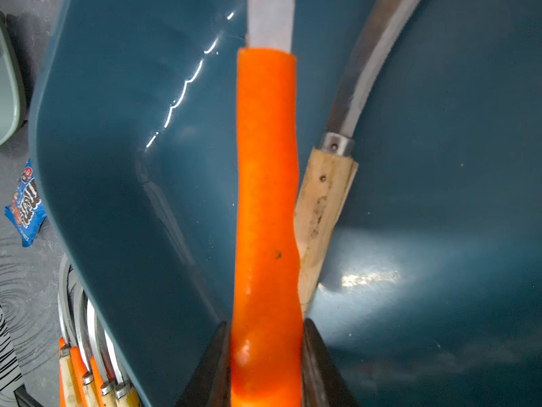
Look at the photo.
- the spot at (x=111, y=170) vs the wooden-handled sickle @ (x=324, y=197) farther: the spot at (x=111, y=170)
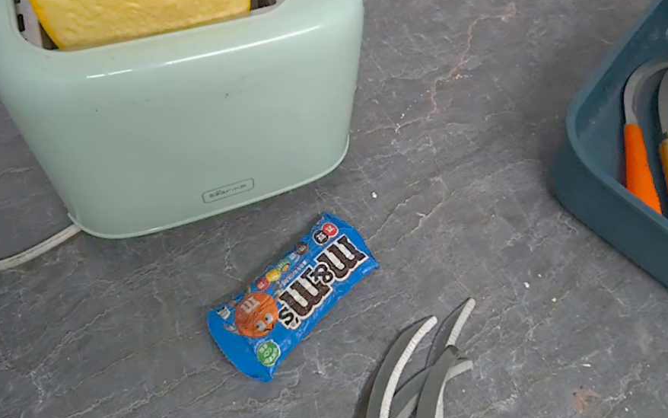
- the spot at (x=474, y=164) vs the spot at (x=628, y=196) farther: the spot at (x=474, y=164)
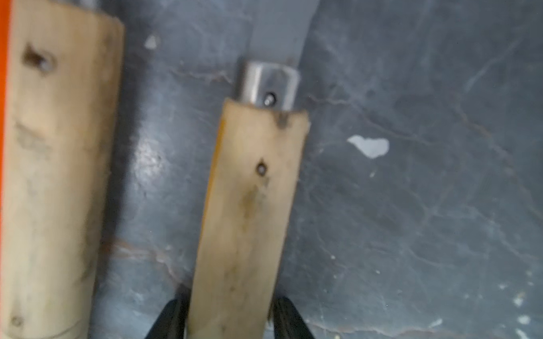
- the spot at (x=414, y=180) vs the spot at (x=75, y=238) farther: the spot at (x=414, y=180)
